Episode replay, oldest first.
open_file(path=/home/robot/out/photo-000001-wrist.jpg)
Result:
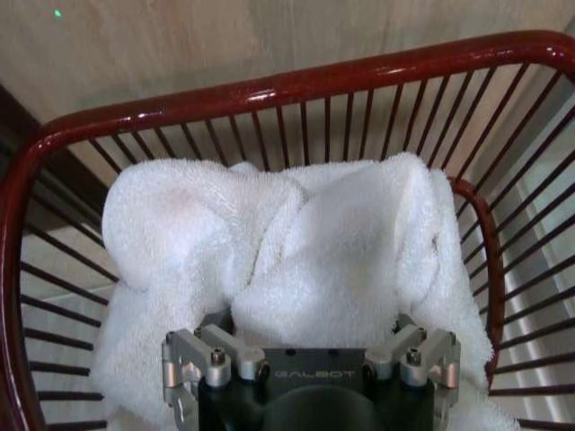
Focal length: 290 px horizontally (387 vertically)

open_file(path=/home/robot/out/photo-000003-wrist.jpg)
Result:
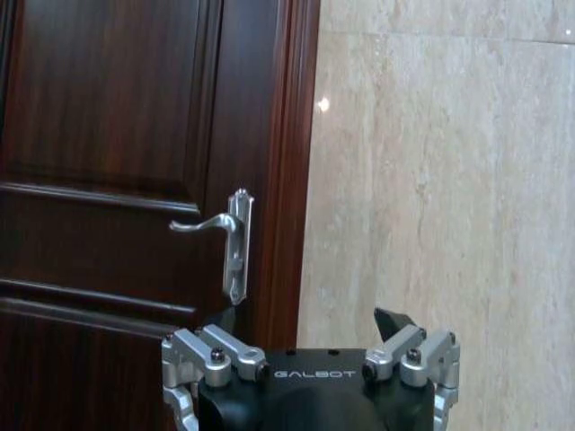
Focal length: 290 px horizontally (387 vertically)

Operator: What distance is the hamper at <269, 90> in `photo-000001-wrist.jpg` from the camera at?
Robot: approx. 217 millimeters
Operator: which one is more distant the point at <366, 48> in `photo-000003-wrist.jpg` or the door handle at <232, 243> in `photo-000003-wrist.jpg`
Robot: the door handle at <232, 243> in `photo-000003-wrist.jpg`
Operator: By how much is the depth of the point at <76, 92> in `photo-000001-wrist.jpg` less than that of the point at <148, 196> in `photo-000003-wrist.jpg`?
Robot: 277 millimeters
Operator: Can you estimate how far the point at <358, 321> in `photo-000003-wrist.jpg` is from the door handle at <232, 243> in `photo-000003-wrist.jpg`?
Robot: approx. 223 millimeters
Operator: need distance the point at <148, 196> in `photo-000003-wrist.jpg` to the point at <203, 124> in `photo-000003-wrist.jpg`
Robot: approx. 140 millimeters
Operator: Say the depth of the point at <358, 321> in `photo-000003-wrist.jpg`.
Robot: approx. 387 millimeters
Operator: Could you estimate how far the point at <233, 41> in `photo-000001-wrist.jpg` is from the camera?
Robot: approx. 243 millimeters
